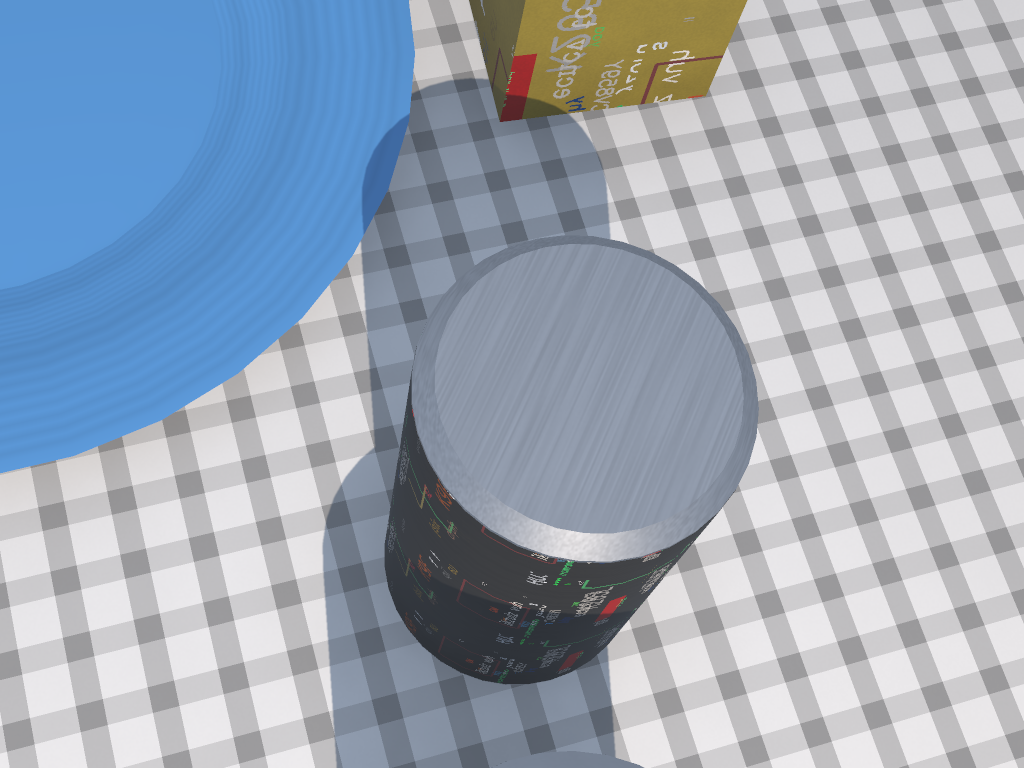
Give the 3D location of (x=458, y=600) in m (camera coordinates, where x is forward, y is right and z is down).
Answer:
(0.314, -0.011, 0.046)

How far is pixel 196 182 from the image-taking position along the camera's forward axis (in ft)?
1.34

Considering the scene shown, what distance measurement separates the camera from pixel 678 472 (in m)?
0.27

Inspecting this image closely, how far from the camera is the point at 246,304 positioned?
1.277ft

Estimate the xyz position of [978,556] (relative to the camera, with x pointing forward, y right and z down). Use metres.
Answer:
(0.402, 0.127, 0.047)

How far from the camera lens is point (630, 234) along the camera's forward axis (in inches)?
16.81

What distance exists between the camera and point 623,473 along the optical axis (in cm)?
26.7

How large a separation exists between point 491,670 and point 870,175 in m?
0.20

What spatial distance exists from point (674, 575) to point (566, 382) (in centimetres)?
13.1

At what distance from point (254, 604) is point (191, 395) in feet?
0.18

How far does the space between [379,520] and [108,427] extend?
7.3 cm

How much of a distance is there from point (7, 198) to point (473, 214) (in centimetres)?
12.8

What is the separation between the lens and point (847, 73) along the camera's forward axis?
458mm

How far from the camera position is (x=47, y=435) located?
1.207 feet

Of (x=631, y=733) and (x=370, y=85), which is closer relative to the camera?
(x=631, y=733)

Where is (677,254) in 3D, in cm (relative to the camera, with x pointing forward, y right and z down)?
(42.6, 4.8, -3.7)

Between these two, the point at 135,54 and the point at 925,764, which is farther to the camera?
the point at 135,54

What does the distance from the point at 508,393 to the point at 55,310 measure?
0.17 meters

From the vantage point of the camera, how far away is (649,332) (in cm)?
27.9

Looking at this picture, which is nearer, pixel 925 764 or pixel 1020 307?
pixel 925 764

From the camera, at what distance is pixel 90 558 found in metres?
0.37
